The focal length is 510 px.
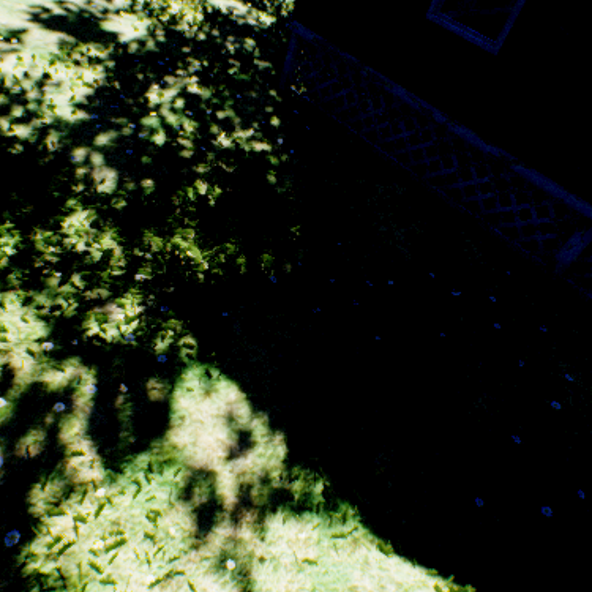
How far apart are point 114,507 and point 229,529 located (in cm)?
75

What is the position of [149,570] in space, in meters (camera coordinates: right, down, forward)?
(-0.87, 1.62, 3.13)

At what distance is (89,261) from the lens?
457cm

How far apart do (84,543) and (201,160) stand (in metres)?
4.29

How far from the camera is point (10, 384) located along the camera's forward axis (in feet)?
11.9

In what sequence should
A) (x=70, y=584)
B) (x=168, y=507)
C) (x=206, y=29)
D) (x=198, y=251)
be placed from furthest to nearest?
(x=206, y=29), (x=198, y=251), (x=168, y=507), (x=70, y=584)

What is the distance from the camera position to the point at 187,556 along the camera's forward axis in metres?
3.23

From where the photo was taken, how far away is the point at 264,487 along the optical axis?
3.65 metres

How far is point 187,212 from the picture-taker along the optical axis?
17.3ft

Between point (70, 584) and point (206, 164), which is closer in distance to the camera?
point (70, 584)

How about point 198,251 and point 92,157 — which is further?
point 92,157

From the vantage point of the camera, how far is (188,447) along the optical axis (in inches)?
145

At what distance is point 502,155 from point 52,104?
18.0 ft

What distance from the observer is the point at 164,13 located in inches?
351

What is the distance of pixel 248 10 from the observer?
10218mm

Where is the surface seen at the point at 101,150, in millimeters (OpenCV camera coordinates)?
(-2232, -1684, 5699)

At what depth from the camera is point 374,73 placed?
671 cm

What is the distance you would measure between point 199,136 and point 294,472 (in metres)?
4.47

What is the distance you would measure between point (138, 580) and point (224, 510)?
2.10 ft

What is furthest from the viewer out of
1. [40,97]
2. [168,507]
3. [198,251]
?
[40,97]

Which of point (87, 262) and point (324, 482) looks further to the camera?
point (87, 262)

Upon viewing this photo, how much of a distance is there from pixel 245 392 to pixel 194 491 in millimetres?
863

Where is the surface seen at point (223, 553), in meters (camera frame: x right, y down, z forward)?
(-0.46, 1.60, 3.30)
